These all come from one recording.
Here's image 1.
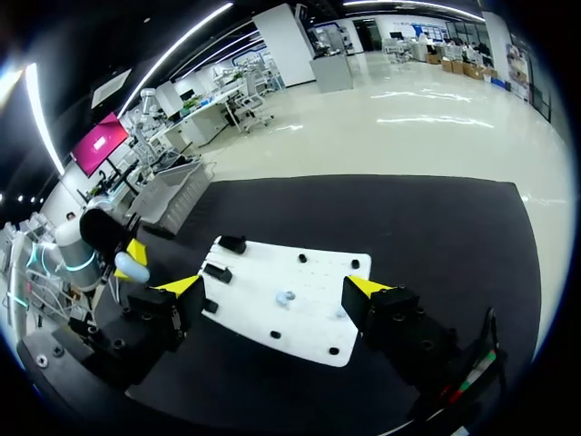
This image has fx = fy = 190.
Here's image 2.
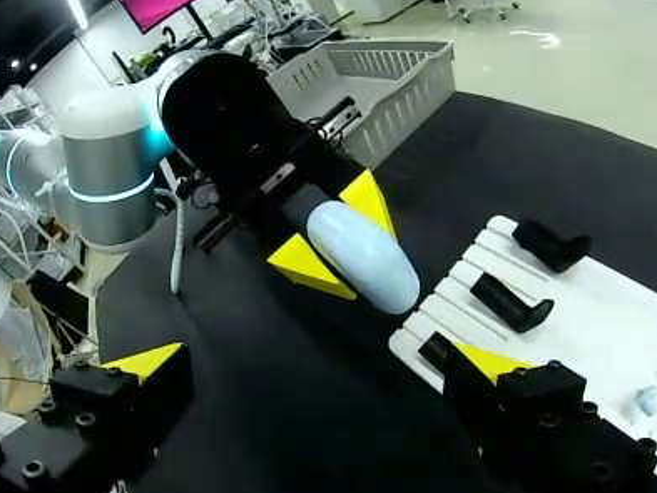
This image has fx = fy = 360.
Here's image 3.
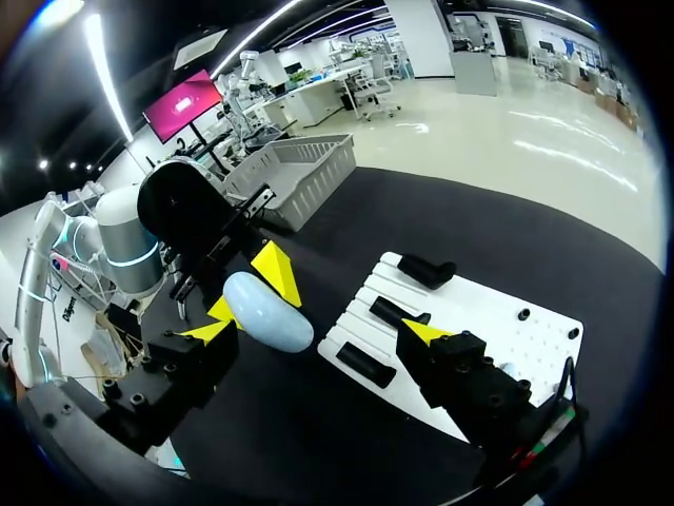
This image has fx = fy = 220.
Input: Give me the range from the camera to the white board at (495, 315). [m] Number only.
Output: 0.2
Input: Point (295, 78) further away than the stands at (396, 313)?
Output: yes
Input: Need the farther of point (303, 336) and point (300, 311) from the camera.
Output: point (300, 311)
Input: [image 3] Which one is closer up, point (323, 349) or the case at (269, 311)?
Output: case at (269, 311)
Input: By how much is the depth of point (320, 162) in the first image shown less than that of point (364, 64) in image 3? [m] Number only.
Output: 1.3
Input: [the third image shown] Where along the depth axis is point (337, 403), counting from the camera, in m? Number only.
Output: 0.2
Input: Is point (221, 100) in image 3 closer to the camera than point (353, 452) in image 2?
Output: no
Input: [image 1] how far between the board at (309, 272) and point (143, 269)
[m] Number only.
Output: 0.2
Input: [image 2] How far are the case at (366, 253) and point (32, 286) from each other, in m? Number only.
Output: 2.4
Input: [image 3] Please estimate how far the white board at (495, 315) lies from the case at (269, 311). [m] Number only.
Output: 0.2
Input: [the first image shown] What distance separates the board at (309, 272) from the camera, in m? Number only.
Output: 0.3
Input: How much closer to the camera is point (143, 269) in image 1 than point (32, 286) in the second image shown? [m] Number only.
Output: 1.4
